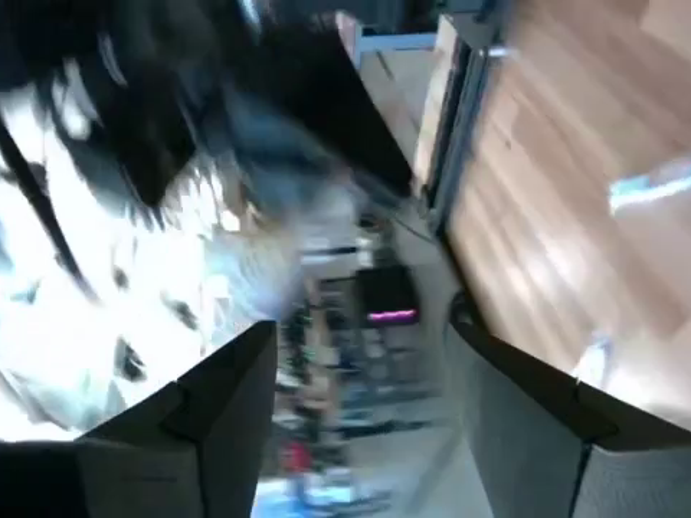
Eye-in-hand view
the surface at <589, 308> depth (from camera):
47.0 cm
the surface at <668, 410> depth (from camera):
38.2 cm
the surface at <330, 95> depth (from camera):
21.4 cm
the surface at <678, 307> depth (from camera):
36.1 cm
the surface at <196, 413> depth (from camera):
6.3 cm
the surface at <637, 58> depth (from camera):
37.3 cm
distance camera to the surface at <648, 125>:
37.0 cm
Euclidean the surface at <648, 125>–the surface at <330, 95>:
29.1 cm
